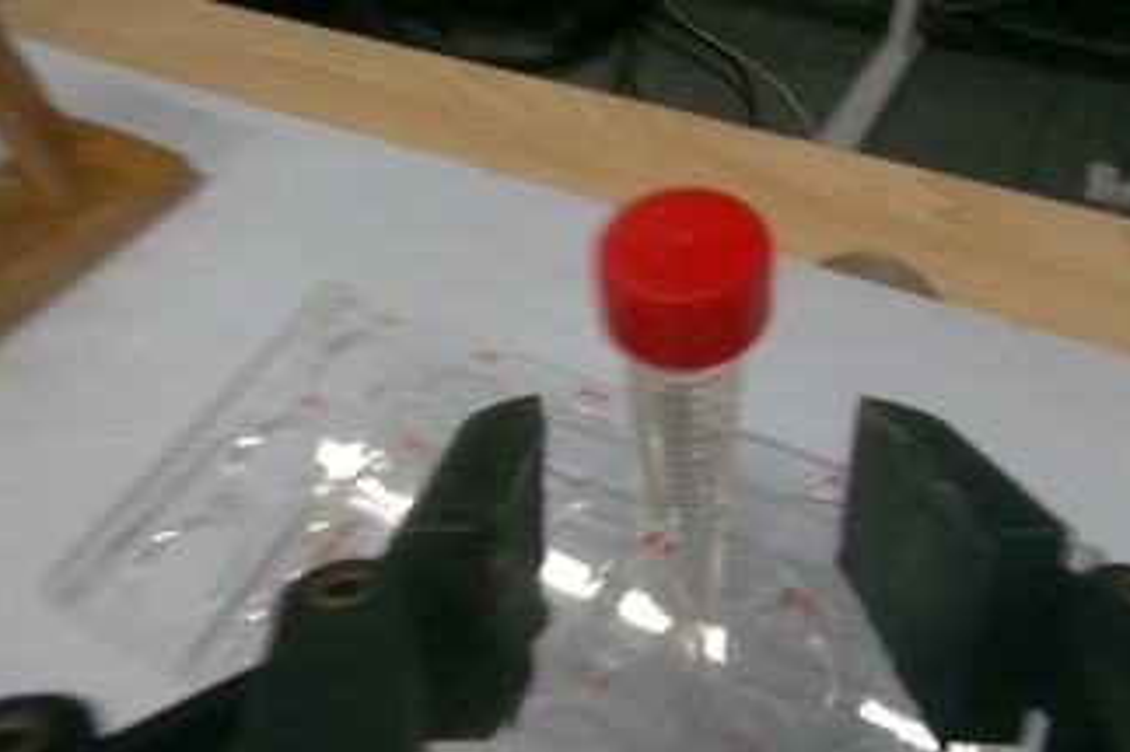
required jaw opening for the red screw cap: 0.02 m.
depth to the red screw cap: 0.08 m.
